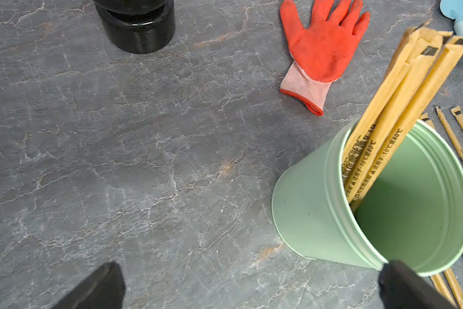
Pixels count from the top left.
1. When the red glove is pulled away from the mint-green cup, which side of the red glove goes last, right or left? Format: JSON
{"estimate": "right"}
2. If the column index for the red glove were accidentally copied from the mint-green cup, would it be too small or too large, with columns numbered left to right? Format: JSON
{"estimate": "too large"}
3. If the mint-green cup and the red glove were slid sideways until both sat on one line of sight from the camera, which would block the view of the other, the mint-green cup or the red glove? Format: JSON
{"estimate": "the mint-green cup"}
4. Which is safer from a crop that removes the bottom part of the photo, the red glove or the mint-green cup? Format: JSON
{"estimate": "the red glove"}
